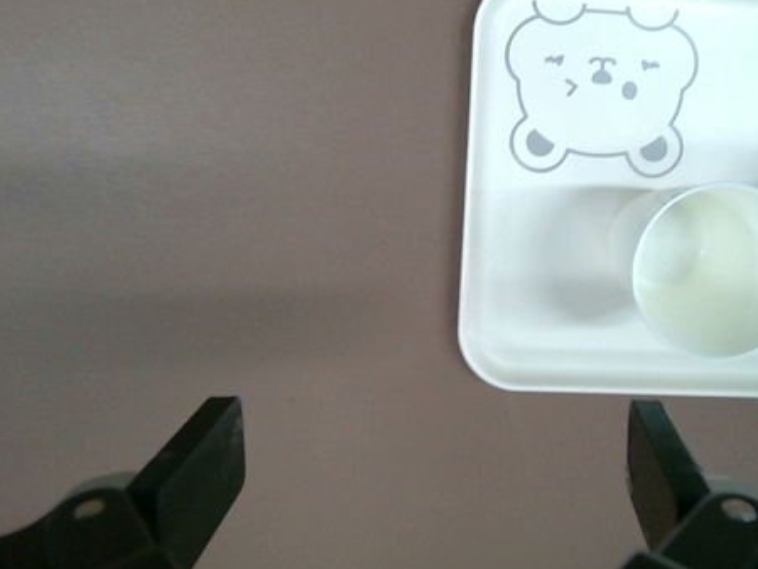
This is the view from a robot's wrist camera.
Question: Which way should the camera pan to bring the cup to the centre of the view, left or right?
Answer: right

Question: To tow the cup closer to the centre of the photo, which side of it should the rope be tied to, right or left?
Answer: left

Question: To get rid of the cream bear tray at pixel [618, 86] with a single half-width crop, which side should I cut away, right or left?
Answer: right

